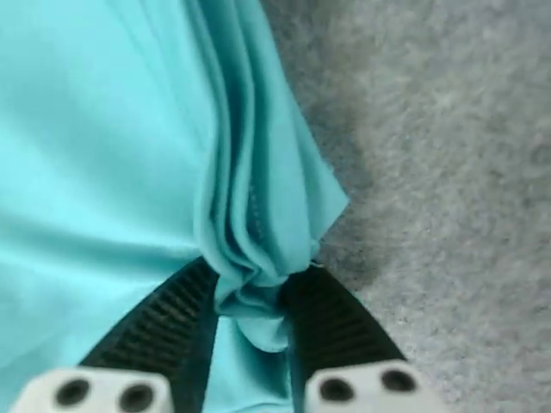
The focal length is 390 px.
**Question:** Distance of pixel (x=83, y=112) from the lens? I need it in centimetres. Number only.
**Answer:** 9.6

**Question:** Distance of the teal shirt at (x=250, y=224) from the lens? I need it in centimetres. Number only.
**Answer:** 11.0

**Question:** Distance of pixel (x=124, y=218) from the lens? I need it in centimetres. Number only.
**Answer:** 11.3

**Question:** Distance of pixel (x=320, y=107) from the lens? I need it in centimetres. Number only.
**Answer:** 9.5

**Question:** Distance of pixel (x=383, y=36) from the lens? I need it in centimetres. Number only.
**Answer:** 8.6

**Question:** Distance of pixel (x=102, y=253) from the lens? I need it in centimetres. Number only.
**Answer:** 12.0

